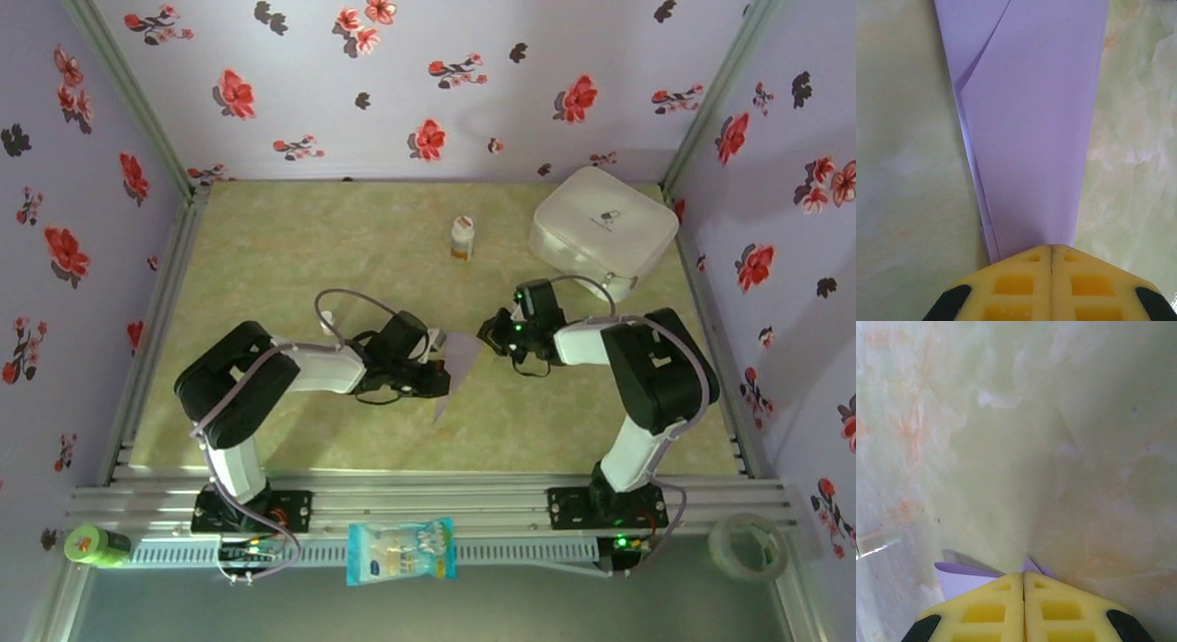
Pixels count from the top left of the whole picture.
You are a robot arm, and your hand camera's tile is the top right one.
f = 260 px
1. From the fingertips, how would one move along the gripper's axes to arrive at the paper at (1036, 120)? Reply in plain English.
The paper at (1036, 120) is 0.005 m left, 0.043 m up and 0.009 m forward.
